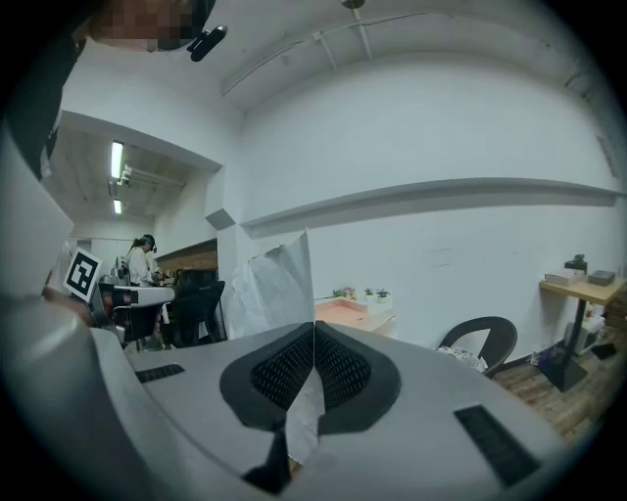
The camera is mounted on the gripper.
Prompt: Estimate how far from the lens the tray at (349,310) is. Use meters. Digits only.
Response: 0.816

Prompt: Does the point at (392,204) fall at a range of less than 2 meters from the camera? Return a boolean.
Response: true

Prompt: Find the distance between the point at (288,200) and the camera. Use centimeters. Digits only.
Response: 114.4

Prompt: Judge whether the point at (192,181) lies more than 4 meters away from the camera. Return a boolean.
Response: false

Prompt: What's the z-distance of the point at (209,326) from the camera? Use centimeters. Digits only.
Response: 117.5

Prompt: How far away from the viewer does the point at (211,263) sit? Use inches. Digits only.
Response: 76.6

